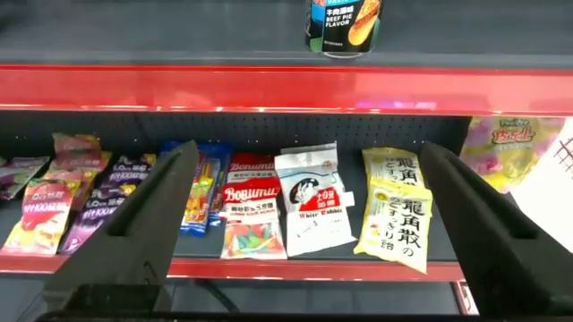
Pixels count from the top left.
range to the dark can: 234 mm.
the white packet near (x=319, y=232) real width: 126 mm.
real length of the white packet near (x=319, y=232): 210 mm.
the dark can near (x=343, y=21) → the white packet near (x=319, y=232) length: 433 mm.
